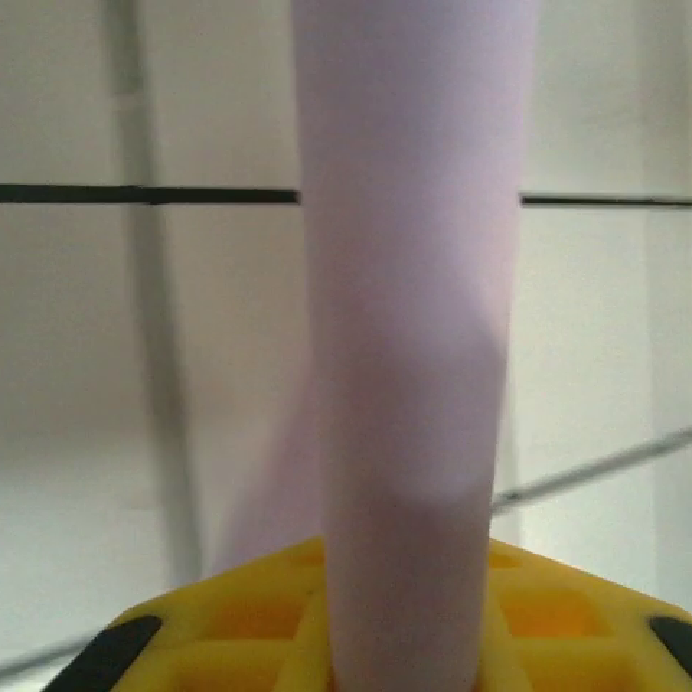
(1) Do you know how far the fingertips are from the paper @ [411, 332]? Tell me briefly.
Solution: The gap is 5.8 centimeters.
